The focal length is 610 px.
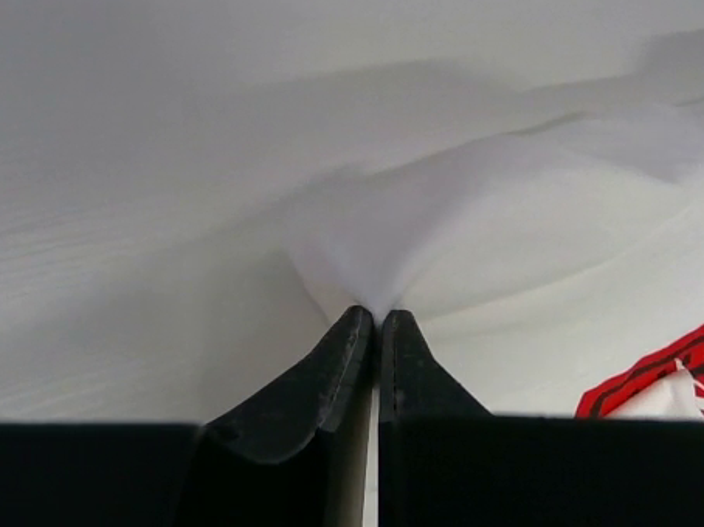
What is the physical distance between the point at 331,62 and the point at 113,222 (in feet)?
0.35

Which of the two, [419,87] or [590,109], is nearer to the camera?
[419,87]

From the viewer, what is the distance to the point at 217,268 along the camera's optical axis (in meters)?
0.23

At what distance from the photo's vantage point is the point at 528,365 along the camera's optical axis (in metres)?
0.27

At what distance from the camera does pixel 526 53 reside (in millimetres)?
289

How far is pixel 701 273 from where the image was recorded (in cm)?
30.7

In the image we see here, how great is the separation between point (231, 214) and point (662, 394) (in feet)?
0.76

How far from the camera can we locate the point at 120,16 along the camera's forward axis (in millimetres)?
222

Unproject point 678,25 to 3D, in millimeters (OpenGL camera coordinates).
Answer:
(188, 137, -331)

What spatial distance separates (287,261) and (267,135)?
0.05 meters

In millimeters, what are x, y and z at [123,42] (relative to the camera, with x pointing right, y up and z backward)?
(-82, 80, -223)

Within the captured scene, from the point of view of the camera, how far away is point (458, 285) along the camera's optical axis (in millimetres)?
242

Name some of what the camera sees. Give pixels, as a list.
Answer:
- t-shirt (498, 206)

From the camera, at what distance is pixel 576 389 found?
0.935 feet

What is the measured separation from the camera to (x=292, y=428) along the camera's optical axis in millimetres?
77

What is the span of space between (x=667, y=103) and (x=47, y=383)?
1.084ft

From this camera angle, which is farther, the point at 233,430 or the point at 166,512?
the point at 233,430

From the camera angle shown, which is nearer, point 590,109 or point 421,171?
point 421,171
